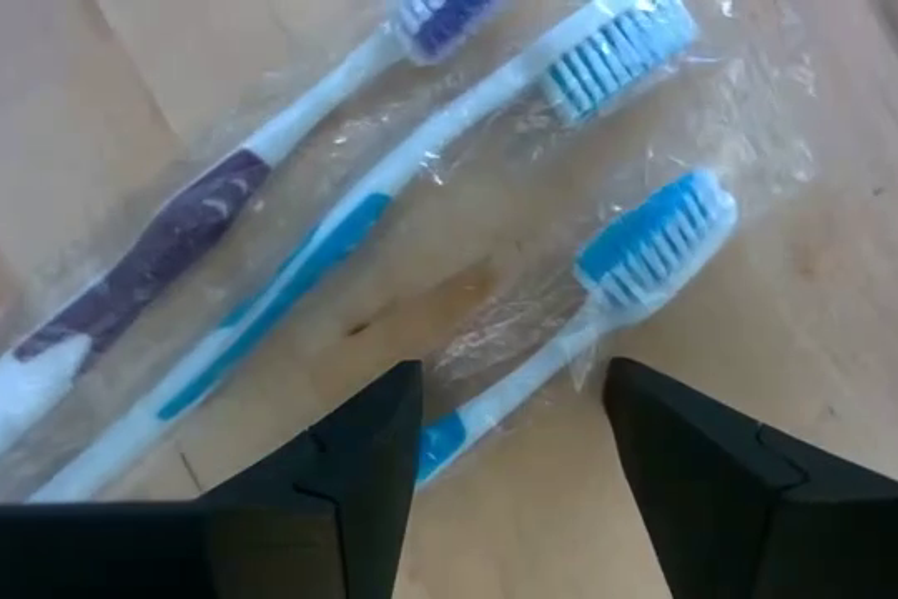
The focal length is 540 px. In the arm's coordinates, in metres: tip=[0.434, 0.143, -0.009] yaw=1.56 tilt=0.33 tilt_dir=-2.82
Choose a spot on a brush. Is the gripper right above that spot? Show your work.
Brush: at (22, 385)
Spot straight below the gripper: (528, 386)
Offset right in the image ≈ -0.095 m
Offset up in the image ≈ 0.001 m
Image right, in the arm's axes = (cos(yaw), sin(yaw)) = (cos(1.56), sin(1.56)) = (0.011, 1.000)
Image up, in the arm's axes = (-sin(yaw), cos(yaw)) = (-1.000, 0.011)
Move = offset right × image right + offset up × image up = -0.095 × (0.011, 1.000) + 0.001 × (-1.000, 0.011) = (-0.002, -0.095) m
New position = tip + move = (0.434, 0.143) + (-0.002, -0.095) = (0.432, 0.048) m
Distance to move = √((-0.002)² + (-0.095)²) = 0.095 m
Lined up (within 0.02 m)? 0.095 ≥ 0.02, so no
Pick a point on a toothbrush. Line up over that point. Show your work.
Toothbrush: at (654, 248)
Spot straight below the gripper: (528, 386)
Offset right in the image ≈ 0.022 m
Offset up in the image ≈ 0.027 m
Image right, in the arm's axes = (cos(yaw), sin(yaw)) = (cos(1.56), sin(1.56)) = (0.011, 1.000)
Image up, in the arm's axes = (-sin(yaw), cos(yaw)) = (-1.000, 0.011)
Move = offset right × image right + offset up × image up = 0.022 × (0.011, 1.000) + 0.027 × (-1.000, 0.011) = (-0.027, 0.022) m
New position = tip + move = (0.434, 0.143) + (-0.027, 0.022) = (0.407, 0.165) m
Distance to move = √((-0.027)² + 0.022²) = 0.035 m
Lined up before moving (within 0.02 m)? 0.035 ≥ 0.02, so no
